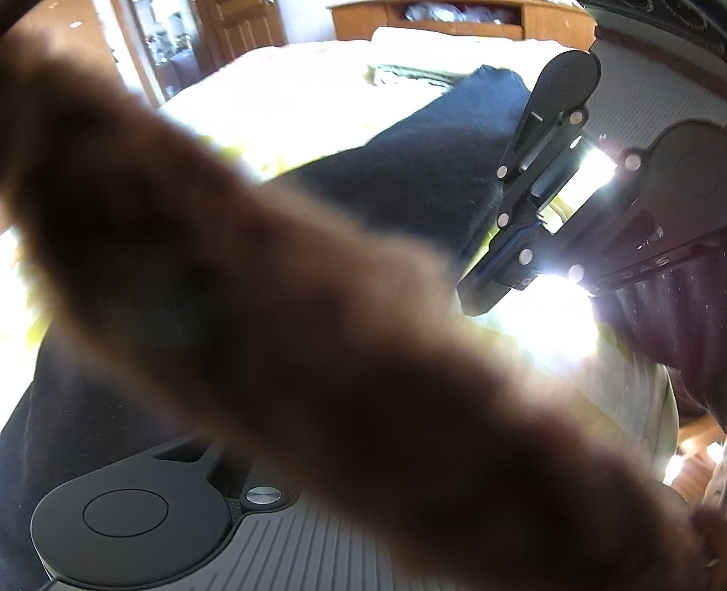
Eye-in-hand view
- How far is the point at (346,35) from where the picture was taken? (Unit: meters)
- 1.300 m
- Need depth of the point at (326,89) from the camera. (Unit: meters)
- 0.393 m
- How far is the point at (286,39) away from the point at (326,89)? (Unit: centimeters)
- 236.9 cm
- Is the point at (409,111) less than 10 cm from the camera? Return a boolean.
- false
